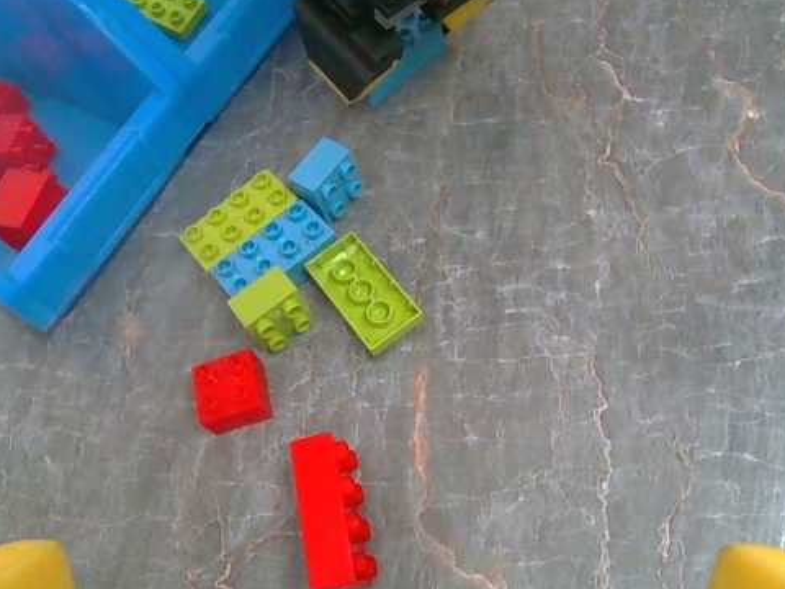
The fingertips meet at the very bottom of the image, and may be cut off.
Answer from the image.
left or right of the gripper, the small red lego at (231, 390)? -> left
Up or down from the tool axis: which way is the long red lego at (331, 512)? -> down
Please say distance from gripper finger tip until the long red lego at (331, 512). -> 0.177 metres
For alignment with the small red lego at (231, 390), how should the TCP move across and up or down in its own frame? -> 0.075 metres left and 0.086 metres down
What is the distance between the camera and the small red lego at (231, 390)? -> 0.307 metres
